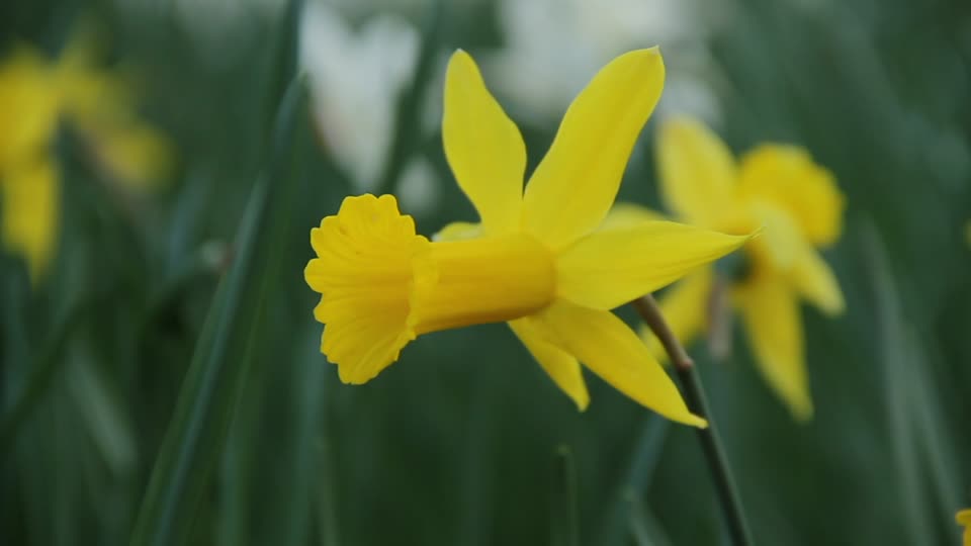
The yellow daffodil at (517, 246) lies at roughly 20.2cm from the camera.
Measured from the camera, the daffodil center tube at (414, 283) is 19.1cm away.
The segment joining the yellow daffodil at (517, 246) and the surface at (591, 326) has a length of 1.4cm.
